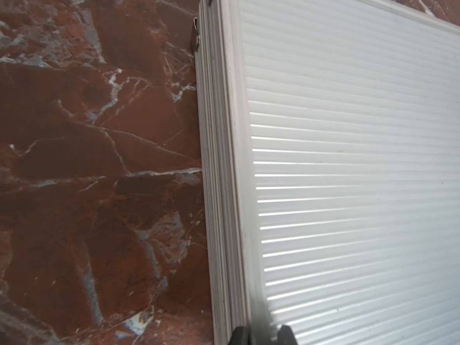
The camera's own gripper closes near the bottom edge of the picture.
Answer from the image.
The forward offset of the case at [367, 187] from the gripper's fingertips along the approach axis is 0.05m.
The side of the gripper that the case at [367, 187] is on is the right.
